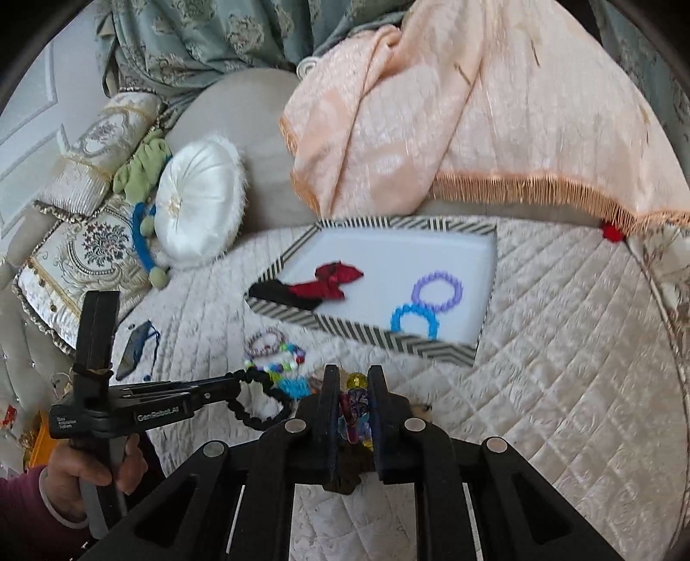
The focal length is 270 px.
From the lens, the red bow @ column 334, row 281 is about 0.373m away.
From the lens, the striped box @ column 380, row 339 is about 0.275m away.
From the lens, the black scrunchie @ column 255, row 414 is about 0.262m away.
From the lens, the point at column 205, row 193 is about 0.547m away.
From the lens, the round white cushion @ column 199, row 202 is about 0.553m away.
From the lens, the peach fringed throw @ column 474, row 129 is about 0.333m away.
